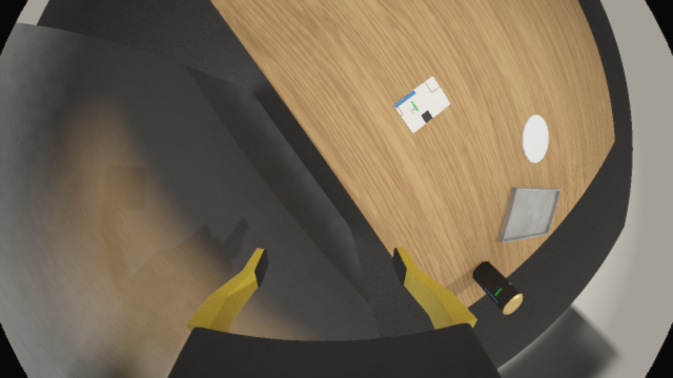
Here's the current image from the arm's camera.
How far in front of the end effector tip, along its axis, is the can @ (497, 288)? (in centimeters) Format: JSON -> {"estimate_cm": 12}
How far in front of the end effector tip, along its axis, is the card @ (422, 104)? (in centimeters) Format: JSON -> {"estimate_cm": 20}
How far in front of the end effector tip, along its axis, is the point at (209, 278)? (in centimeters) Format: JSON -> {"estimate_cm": 4}
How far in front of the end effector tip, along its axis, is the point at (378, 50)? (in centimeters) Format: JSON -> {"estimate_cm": 19}
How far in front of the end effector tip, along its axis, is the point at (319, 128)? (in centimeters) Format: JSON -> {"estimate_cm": 19}
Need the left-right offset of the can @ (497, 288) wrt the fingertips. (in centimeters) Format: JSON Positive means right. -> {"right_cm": 33}
